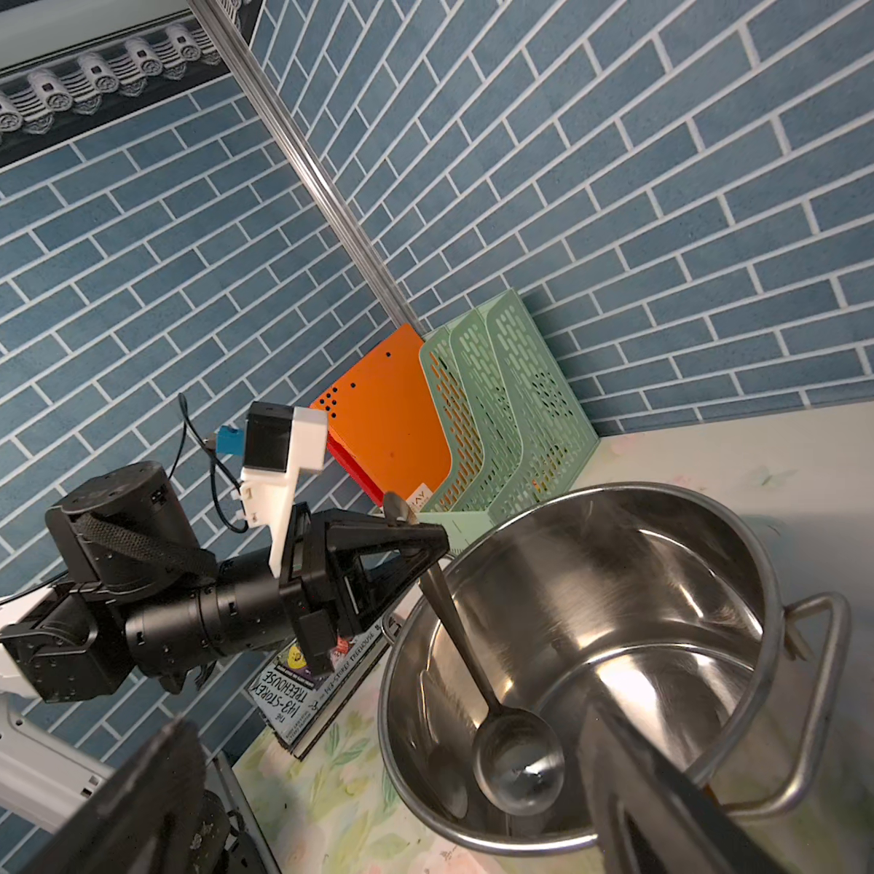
Question: How much does the wrist need to advance for the fingertips to be even with the pot at column 655, row 574 in cm? A rough figure will do. Digits only.
Answer: 26

Question: Should the TCP slide left or right to align with the pot at column 655, row 574?
Answer: right

